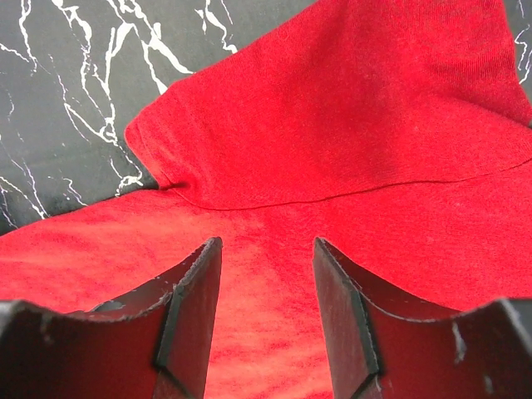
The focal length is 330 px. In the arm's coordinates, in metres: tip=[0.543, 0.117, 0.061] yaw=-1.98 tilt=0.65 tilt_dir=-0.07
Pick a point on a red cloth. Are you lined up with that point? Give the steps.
Red cloth: pixel (388, 108)
Spot straight below the gripper: (284, 216)
Error right in the image ≈ 0.052 m
Error up in the image ≈ 0.061 m
Image right, in the arm's axes = (cos(yaw), sin(yaw)) = (cos(-1.98), sin(-1.98)) = (-0.398, -0.917)
Image up, in the arm's axes = (-sin(yaw), cos(yaw)) = (0.917, -0.398)
Move = error right * image right + error up * image up = 0.052 * (-0.398, -0.917) + 0.061 * (0.917, -0.398) = (0.035, -0.072) m
Goal = tip + move = (0.543, 0.117) + (0.035, -0.072) = (0.578, 0.045) m
Distance to move = sqrt(0.035^2 + (-0.072)^2) = 0.080 m
Lined up (within 0.02 m)? 0.080 >= 0.02, so no
